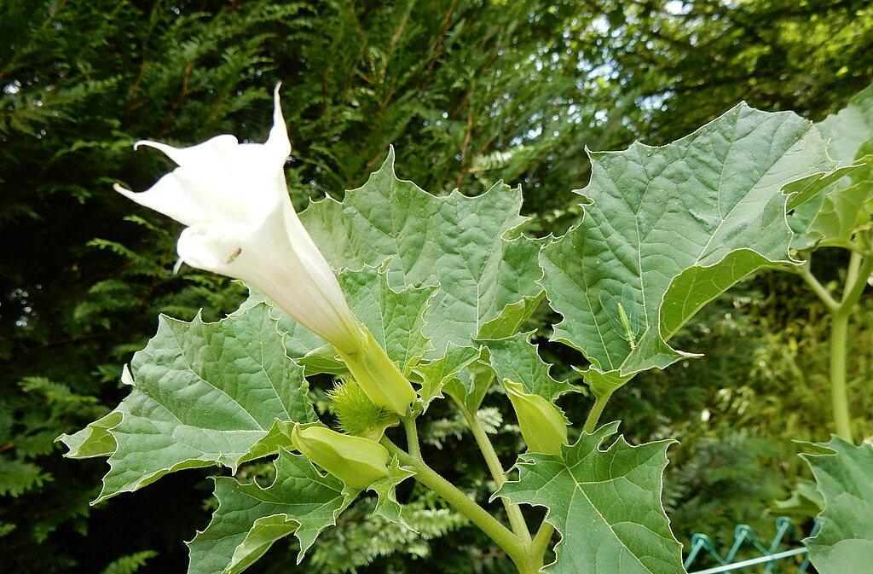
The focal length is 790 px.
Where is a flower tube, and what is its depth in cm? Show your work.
Pixel: (263, 243)
Edges: (161, 143), (407, 408)
Size in the image = sqrt((407 - 161)^2 + (408 - 143)^2) = 362 px
Real size ≈ 8.1 cm
Distance = focal length * real size / size in the image = 790 * 8.1 / 362 = 17.7 cm
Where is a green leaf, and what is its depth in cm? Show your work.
Pixel: (676, 234)
Edges: (555, 338), (799, 118)
Size in the image = sqrt((799 - 555)^2 + (338 - 118)^2) = 329 px
Real size ≈ 9.3 cm
Distance = focal length * real size / size in the image = 790 * 9.3 / 329 = 22.3 cm
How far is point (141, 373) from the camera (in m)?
0.221
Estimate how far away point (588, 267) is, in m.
0.230
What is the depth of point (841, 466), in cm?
26.1
